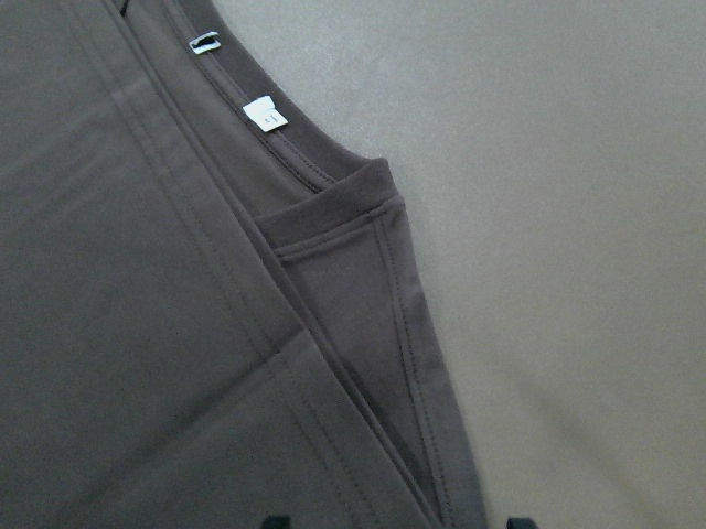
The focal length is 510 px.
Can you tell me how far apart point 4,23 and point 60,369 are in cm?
19.6

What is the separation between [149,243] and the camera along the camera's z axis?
0.713 feet

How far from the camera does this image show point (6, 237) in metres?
0.227

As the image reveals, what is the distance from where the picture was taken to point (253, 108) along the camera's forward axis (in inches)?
9.10

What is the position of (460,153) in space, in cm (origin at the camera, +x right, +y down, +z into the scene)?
(4.5, -4.6, 21.7)

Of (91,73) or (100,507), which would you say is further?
(91,73)

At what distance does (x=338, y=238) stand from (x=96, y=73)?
0.153 metres

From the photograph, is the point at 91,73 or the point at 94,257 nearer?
the point at 94,257

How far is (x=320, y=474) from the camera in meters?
0.180

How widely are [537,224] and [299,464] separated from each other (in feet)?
0.423

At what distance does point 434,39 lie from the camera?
237mm

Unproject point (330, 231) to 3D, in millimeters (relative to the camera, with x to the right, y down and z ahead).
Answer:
(-10, -13, 210)

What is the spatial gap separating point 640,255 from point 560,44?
10.3 cm

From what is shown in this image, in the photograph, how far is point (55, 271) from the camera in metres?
0.218

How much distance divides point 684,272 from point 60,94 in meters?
0.288

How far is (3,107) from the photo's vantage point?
0.251 metres

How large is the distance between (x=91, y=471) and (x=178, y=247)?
91 mm

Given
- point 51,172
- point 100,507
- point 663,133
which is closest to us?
point 100,507

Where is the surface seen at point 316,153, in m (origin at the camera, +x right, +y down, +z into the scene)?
(-0.017, -0.047, 0.221)

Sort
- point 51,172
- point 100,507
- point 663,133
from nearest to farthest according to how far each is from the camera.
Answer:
point 100,507, point 663,133, point 51,172

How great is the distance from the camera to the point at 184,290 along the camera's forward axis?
20.9cm

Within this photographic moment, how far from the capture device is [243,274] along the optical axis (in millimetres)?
208
